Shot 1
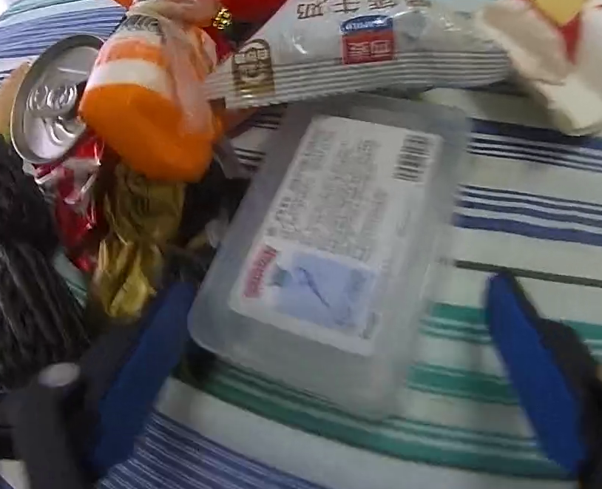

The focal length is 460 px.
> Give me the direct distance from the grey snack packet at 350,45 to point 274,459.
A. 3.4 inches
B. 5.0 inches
B
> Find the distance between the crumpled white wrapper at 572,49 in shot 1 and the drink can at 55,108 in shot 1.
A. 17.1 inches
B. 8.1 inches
B
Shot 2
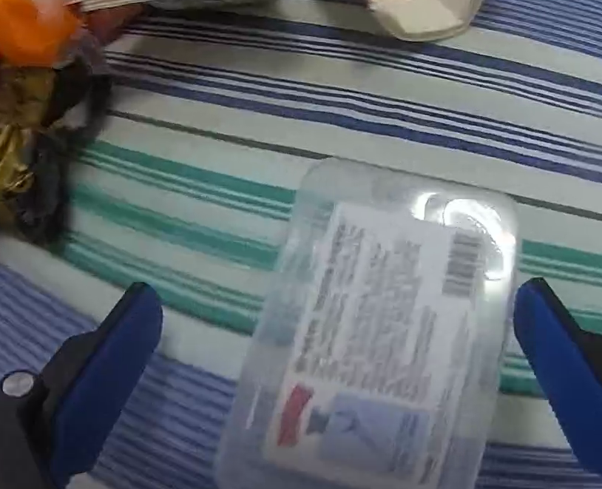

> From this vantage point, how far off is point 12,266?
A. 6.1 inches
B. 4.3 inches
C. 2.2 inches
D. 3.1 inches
A
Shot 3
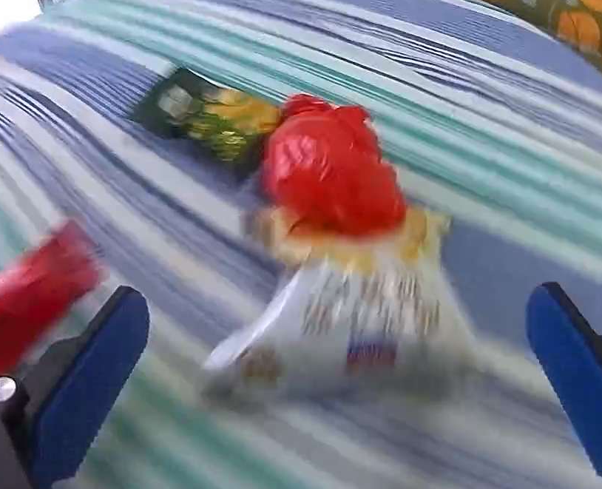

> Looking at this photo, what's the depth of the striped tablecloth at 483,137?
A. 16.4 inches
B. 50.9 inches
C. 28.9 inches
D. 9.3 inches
D
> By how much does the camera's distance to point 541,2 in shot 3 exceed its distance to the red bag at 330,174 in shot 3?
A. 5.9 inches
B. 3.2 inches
A
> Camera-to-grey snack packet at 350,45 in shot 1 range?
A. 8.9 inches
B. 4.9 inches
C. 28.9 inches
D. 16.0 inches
B
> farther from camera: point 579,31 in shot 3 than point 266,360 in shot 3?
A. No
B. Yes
B
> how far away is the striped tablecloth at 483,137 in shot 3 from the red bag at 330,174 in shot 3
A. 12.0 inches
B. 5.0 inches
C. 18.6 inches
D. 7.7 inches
B
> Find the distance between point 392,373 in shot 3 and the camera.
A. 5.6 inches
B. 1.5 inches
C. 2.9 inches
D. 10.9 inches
A
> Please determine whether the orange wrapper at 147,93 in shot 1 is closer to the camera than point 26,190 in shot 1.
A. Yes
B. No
A
